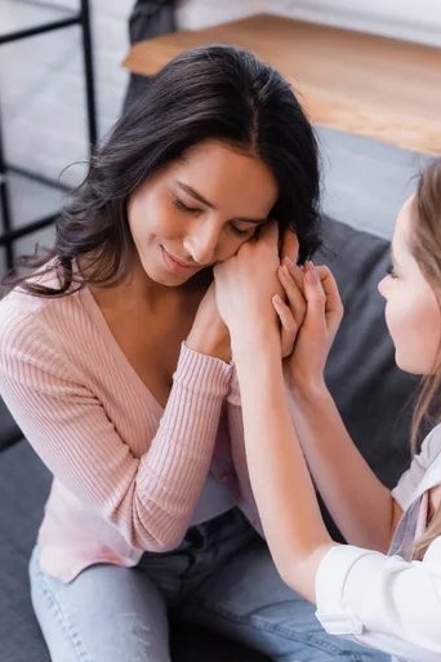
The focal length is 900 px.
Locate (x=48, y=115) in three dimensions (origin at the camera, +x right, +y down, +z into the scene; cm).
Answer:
(-49, -61, 255)

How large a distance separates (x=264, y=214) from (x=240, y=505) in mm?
480

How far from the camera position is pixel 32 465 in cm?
167

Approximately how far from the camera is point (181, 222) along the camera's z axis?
1068mm

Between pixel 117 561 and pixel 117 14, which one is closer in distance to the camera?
pixel 117 561

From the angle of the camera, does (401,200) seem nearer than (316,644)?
No

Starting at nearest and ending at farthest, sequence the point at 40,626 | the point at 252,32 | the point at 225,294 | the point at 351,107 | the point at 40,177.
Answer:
1. the point at 225,294
2. the point at 40,626
3. the point at 351,107
4. the point at 252,32
5. the point at 40,177

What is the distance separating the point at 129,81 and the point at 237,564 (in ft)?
4.06

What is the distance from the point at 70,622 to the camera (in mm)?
1227

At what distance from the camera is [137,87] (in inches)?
82.3

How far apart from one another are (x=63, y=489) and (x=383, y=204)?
1012 millimetres

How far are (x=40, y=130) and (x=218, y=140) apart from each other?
66.7 inches

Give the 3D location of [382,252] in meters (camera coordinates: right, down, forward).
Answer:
(0.27, -0.13, 1.51)

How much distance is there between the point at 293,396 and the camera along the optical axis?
117cm

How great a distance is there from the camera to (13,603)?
139 cm

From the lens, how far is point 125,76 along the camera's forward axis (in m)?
2.33

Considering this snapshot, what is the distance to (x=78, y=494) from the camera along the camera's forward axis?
120 cm

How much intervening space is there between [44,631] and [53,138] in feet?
5.38

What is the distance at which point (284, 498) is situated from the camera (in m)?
1.00

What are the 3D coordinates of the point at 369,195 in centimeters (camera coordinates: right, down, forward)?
(33, -30, 196)

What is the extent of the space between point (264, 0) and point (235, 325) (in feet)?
4.51

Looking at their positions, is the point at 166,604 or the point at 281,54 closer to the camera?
the point at 166,604

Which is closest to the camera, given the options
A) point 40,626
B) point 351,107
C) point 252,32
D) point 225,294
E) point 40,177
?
point 225,294
